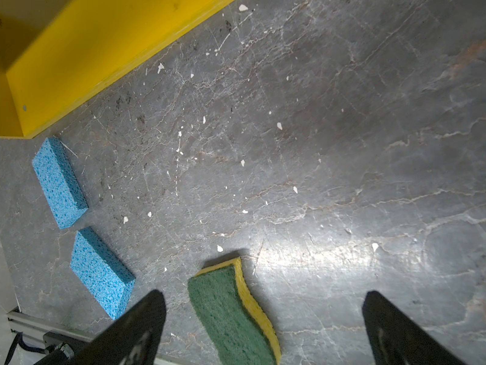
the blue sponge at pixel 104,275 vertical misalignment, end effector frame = 164mm down
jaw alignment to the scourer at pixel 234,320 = 29mm to the left, then 123mm down
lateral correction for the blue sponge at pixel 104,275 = 234mm to the left
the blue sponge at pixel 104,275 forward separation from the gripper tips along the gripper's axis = 154mm
